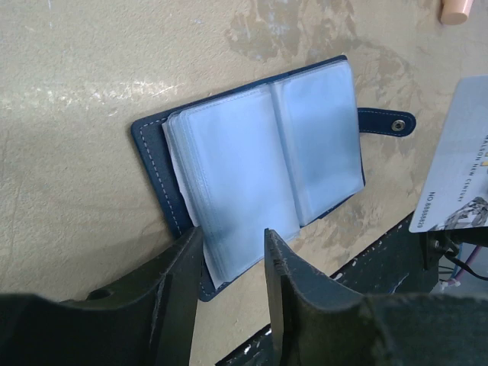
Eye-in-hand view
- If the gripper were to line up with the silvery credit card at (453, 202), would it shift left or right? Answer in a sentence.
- The silvery credit card at (453, 202) lies to the gripper's right.
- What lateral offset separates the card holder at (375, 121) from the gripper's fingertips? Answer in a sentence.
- Taken left-right from the claw, the card holder at (375, 121) is located 109 millimeters to the right.
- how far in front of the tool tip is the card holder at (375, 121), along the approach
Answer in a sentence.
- For the fingertips to be even with the card holder at (375, 121), the arm must advance 113 millimeters.
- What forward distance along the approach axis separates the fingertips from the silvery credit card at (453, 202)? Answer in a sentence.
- Projected onto the approach axis, the distance from the fingertips to the silvery credit card at (453, 202) comes to 13 millimeters.
